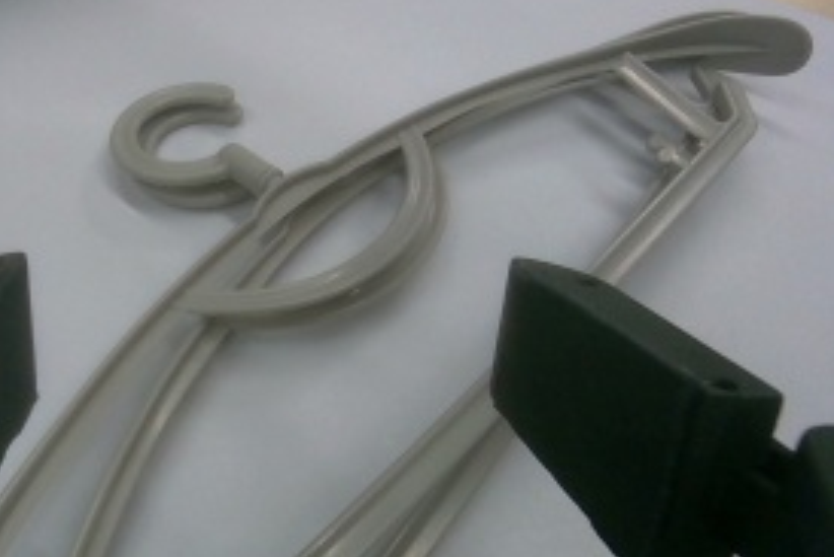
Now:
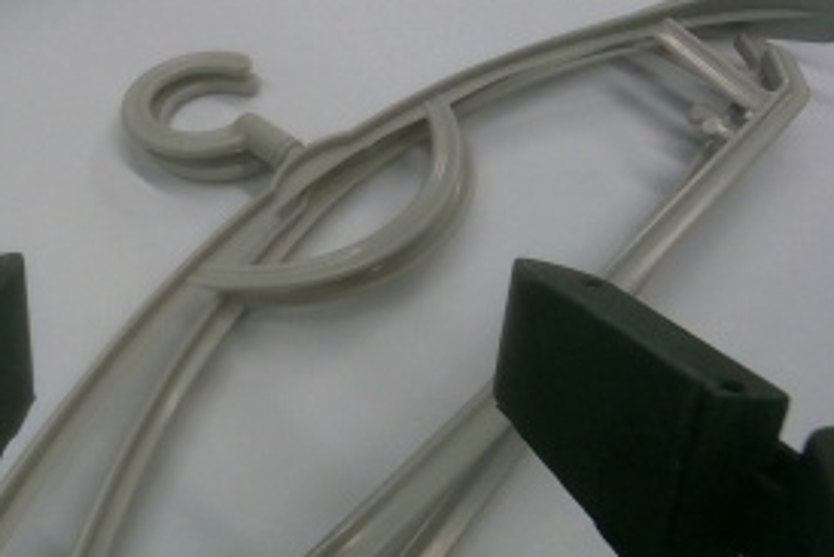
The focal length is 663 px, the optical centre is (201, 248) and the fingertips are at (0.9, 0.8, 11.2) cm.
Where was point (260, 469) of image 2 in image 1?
[244, 485]
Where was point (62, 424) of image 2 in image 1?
[54, 445]
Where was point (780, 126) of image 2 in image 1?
[731, 154]
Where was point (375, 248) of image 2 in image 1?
[354, 271]
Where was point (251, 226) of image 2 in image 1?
[234, 252]
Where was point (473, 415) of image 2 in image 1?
[447, 428]
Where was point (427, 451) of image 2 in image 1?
[402, 465]
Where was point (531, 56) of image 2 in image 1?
[500, 87]
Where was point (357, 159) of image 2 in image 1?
[336, 187]
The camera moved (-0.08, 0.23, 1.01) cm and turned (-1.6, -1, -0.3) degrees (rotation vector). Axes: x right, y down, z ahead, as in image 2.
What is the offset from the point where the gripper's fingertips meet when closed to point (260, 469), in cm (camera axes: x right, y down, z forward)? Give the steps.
Same point in image 1: (244, 485)
Lens distortion: small
Corrected for the turn = (244, 485) rotated by (1.6, 1, 0.3) degrees = (254, 465)
Disparity in x = 254 − 260 = -6 px, too small to triangulate
Depth by eye ≈ 18.6 cm
Right of the camera = (x − centre x) × depth ÷ focal length = (260 − 201) × 18.6 ÷ 663 = 1.7 cm
Down from the camera = (y − centre y) × depth ÷ focal length = (469 − 248) × 18.6 ÷ 663 = 6.2 cm
From the fingertips = (right, down, depth) − fingertips = (1.7, 6.2, 18.6) − (0.9, 0.8, 11.2) = (0.8, 5.4, 7.4) cm
Between the fingers? no
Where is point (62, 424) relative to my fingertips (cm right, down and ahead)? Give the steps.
Same point in image 1: (54, 445)
Lens distortion: small
Corrected for the turn = (54, 445) rotated by (1.6, 1, 0.3) degrees = (66, 424)
Disparity in x = 66 − 62 = 4 px, too small to triangulate
Depth by eye ≈ 18.6 cm
Right of the camera = (x − centre x) × depth ÷ focal length = (62 − 201) × 18.6 ÷ 663 = -3.9 cm
Down from the camera = (y − centre y) × depth ÷ focal length = (424 − 248) × 18.6 ÷ 663 = 4.9 cm
From the fingertips = (right, down, depth) − fingertips = (-3.9, 4.9, 18.6) − (0.9, 0.8, 11.2) = (-4.8, 4.1, 7.4) cm
Between the fingers? no
